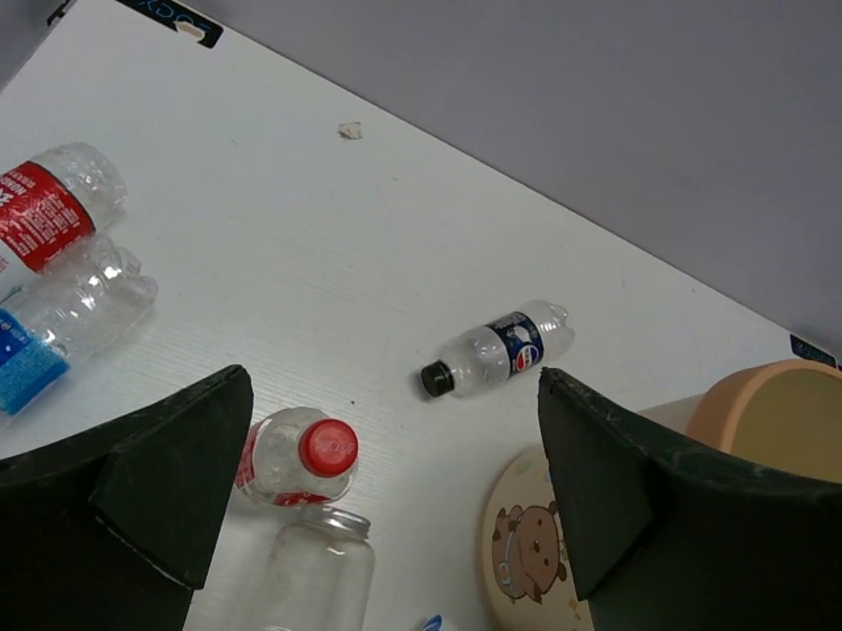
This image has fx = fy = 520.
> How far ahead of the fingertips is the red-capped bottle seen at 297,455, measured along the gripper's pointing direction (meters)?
That'd be 0.039 meters.
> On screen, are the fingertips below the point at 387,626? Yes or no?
No.
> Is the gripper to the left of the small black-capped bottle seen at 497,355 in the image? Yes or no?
Yes.
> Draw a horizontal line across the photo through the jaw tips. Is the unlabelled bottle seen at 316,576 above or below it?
The unlabelled bottle seen at 316,576 appears below the jaw tips in the photo.
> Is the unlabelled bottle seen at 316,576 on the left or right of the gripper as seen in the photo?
Left, that's it.
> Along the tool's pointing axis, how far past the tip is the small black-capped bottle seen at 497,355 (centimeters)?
18.9 centimeters along the approach axis.
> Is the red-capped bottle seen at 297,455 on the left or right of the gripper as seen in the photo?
Going by the photo, left.
